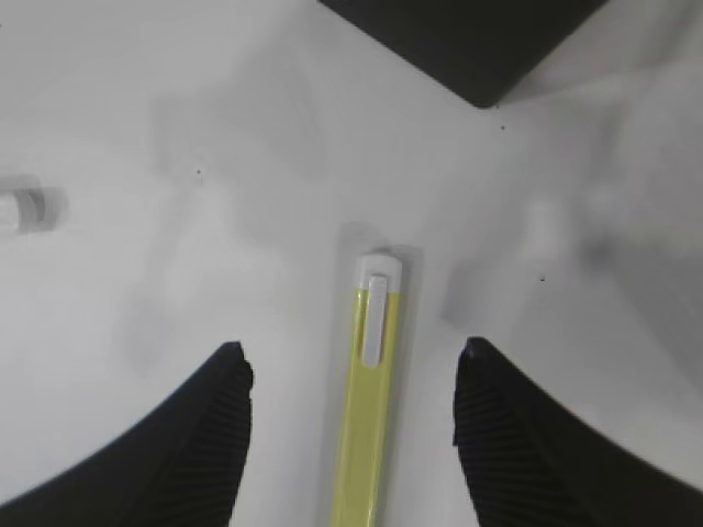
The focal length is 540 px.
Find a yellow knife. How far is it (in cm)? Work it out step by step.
Pixel: (368, 438)
Endpoints: (344, 388), (390, 392)
Apparent size = √((390 − 344)² + (392 − 388)²) = 46 px
True size ≈ 1.5 cm
Depth = focal length × true size / apparent size = 540 × 1.5 / 46 = 17.6 cm
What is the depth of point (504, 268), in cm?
18.5
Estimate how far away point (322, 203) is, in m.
0.188
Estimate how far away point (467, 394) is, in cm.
10.7
